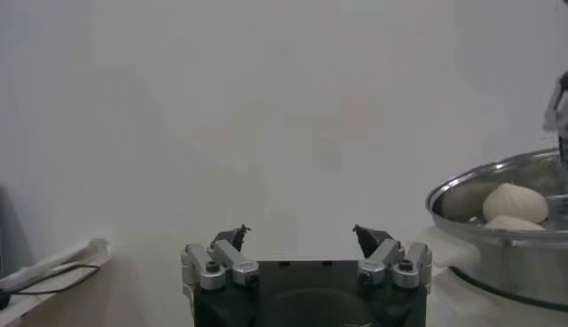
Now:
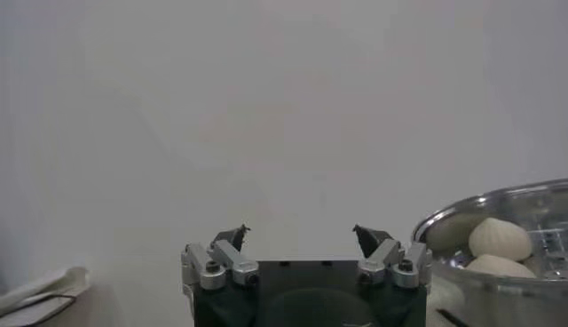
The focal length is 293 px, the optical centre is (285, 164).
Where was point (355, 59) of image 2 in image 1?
[367, 27]
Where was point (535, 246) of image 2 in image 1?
[551, 210]
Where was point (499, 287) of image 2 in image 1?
[514, 242]
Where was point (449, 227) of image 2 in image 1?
[463, 195]
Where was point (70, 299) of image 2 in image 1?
[94, 268]
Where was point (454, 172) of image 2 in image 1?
[468, 143]
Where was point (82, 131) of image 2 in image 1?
[96, 107]
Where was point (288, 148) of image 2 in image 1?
[300, 121]
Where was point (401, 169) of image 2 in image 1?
[414, 140]
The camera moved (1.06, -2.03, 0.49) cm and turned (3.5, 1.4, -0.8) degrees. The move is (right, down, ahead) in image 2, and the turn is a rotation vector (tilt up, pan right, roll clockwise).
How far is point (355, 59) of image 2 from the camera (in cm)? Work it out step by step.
Same point in image 1: (367, 27)
Lens distortion: small
Corrected for the turn = (367, 27) rotated by (-3.5, -1.4, 0.8) degrees = (359, 50)
Shift in y = 50 - 59 = -9 px, too small to triangulate
Estimated depth ≈ 62.9 cm
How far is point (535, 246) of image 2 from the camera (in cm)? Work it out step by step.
Same point in image 1: (551, 210)
Lens distortion: small
Corrected for the turn = (551, 210) rotated by (-3.5, -1.4, 0.8) degrees = (540, 231)
Shift in y = 231 - 246 = -15 px
Pixels from centre = 231 - 164 = 67 px
Depth = (focal length * move down - pixels from centre * move ahead) / shift = (293 * (-2.03) - 67 * 0.49) / (-15) = (-594.79 - 32.83) / (-15) = -627.62 / (-15) = 41.8 cm
